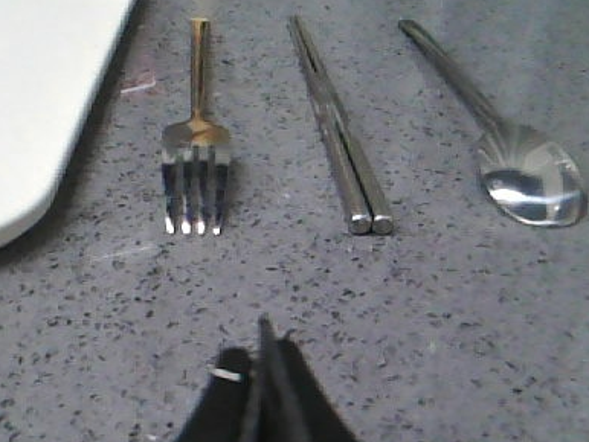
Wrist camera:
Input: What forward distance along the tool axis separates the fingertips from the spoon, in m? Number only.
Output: 0.155
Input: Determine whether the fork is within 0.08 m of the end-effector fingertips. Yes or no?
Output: No.
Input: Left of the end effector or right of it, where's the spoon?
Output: right
